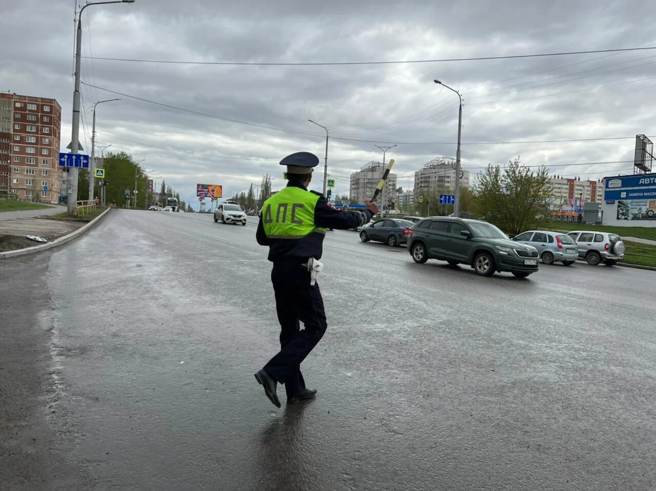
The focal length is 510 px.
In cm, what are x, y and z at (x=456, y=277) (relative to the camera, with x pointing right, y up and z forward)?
(349, -86, 1377)

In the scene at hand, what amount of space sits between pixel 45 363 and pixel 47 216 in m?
31.3

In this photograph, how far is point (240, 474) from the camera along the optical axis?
119 inches

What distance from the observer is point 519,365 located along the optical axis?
5.59m

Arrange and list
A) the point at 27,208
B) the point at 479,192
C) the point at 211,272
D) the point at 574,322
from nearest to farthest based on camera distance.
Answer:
the point at 574,322 → the point at 211,272 → the point at 479,192 → the point at 27,208

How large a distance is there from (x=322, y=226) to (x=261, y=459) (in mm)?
1711

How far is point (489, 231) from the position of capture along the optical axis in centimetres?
1584

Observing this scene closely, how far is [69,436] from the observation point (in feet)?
11.2

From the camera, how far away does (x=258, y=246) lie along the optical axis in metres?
19.1

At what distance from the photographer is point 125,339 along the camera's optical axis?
19.4 ft

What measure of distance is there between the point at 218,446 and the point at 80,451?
861 mm

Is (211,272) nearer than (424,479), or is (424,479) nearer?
(424,479)

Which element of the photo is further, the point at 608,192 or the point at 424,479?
the point at 608,192

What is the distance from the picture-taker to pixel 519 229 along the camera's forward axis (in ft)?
113

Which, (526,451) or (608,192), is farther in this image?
(608,192)

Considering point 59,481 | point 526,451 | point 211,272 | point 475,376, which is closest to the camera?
point 59,481

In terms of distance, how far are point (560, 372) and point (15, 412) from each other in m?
5.08

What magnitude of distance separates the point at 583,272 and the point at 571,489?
1796 cm

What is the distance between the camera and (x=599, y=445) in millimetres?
3646

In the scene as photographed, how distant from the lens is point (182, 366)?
5.01 meters

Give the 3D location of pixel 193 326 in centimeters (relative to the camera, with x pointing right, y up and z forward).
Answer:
(-176, -106, 663)

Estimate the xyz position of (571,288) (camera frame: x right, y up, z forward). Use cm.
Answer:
(626, -111, 1302)

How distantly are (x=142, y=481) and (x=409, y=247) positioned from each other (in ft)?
50.8
